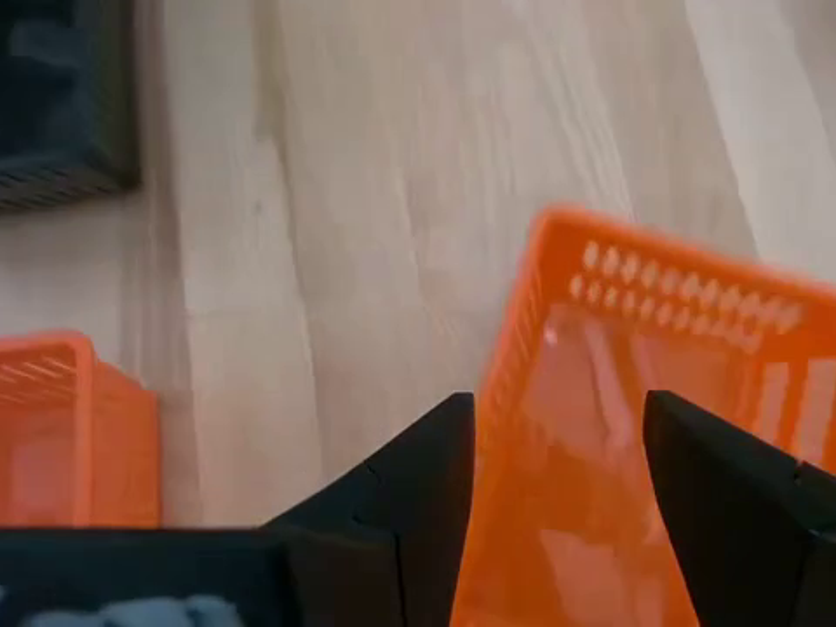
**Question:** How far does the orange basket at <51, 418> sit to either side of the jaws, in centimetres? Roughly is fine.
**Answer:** Roughly 18 centimetres to the left.

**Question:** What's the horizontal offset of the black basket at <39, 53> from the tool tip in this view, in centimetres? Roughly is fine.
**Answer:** For the black basket at <39, 53>: 21 centimetres to the left.

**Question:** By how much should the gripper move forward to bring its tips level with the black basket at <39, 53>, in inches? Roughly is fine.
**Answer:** Looks like 7 inches.

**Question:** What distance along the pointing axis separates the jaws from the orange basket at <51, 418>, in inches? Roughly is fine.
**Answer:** Around 3 inches to go.

